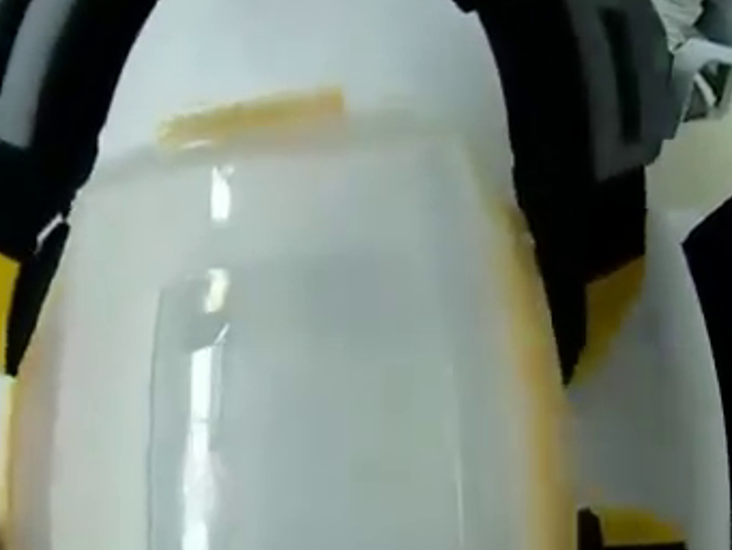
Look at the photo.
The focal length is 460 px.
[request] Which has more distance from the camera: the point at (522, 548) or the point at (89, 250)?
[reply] point at (89, 250)
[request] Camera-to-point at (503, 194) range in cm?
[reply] 20.6
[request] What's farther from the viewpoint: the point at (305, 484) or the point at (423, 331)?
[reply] point at (423, 331)
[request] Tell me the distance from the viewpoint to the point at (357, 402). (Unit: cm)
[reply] 16.6
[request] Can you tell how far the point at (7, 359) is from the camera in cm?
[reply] 8.2
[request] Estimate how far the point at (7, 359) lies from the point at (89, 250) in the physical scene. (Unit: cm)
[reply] 13.8
